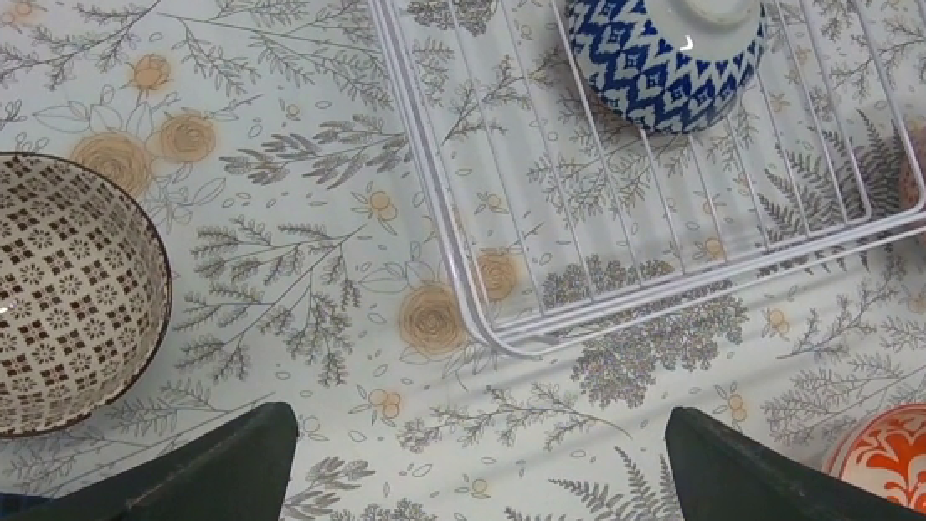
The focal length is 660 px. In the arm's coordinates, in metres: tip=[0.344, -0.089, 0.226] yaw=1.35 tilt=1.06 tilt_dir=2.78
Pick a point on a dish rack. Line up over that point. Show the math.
Dish rack: at (586, 226)
Going straight down, the gripper lands at: (392, 436)
Error right in the picture ≈ 0.110 m
Error up in the picture ≈ 0.123 m
Picture right, in the arm's axes = (cos(yaw), sin(yaw)) = (cos(1.35), sin(1.35)) = (0.219, 0.976)
Picture up, in the arm's axes = (-sin(yaw), cos(yaw)) = (-0.976, 0.219)
Move = error right × picture right + error up × picture up = 0.110 × (0.219, 0.976) + 0.123 × (-0.976, 0.219) = (-0.096, 0.134) m
New position = tip + move = (0.344, -0.089) + (-0.096, 0.134) = (0.248, 0.045) m
Distance to move = √((-0.096)² + 0.134²) = 0.165 m
Lined up already (within 0.02 m)? 0.165 ≥ 0.02, so no
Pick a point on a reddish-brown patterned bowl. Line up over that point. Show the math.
Reddish-brown patterned bowl: at (66, 260)
Going straight down, the gripper lands at: (392, 436)
Error right in the picture ≈ -0.160 m
Error up in the picture ≈ 0.081 m
Picture right, in the arm's axes = (cos(yaw), sin(yaw)) = (cos(1.35), sin(1.35)) = (0.219, 0.976)
Picture up, in the arm's axes = (-sin(yaw), cos(yaw)) = (-0.976, 0.219)
Move = error right × picture right + error up × picture up = -0.160 × (0.219, 0.976) + 0.081 × (-0.976, 0.219) = (-0.114, -0.138) m
New position = tip + move = (0.344, -0.089) + (-0.114, -0.138) = (0.230, -0.227) m
Distance to move = √((-0.114)² + (-0.138)²) = 0.179 m
Lined up already (within 0.02 m)? 0.179 ≥ 0.02, so no
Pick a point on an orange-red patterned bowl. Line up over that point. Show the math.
Orange-red patterned bowl: at (918, 456)
Going straight down, the gripper lands at: (392, 436)
Error right in the picture ≈ 0.306 m
Error up in the picture ≈ -0.010 m
Picture right, in the arm's axes = (cos(yaw), sin(yaw)) = (cos(1.35), sin(1.35)) = (0.219, 0.976)
Picture up, in the arm's axes = (-sin(yaw), cos(yaw)) = (-0.976, 0.219)
Move = error right × picture right + error up × picture up = 0.306 × (0.219, 0.976) + (-0.010) × (-0.976, 0.219) = (0.077, 0.296) m
New position = tip + move = (0.344, -0.089) + (0.077, 0.296) = (0.421, 0.207) m
Distance to move = √(0.077² + 0.296²) = 0.306 m
Lined up already (within 0.02 m)? 0.306 ≥ 0.02, so no
